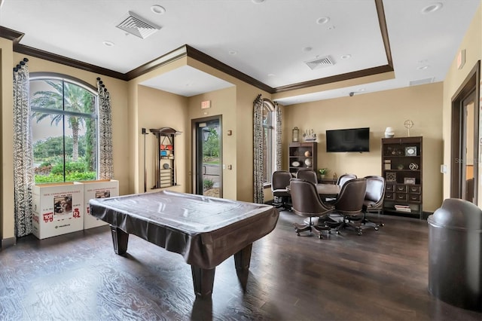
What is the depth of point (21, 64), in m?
3.945
